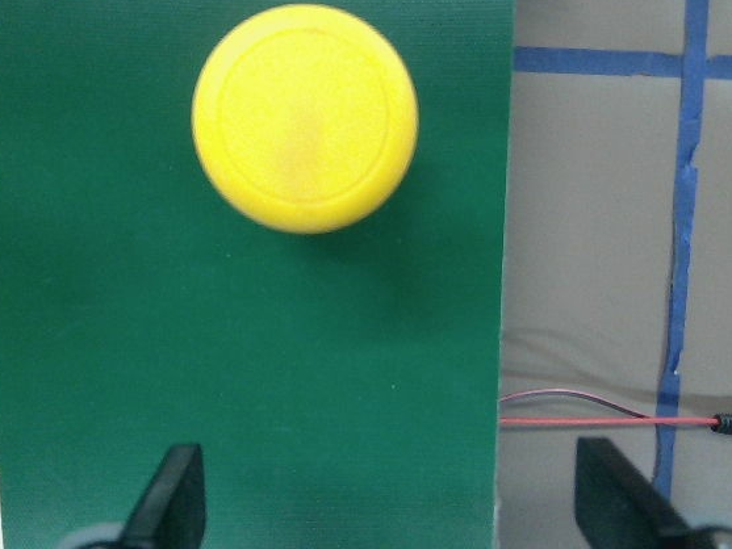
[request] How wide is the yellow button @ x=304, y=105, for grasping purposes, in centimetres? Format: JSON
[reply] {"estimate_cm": 4.9}
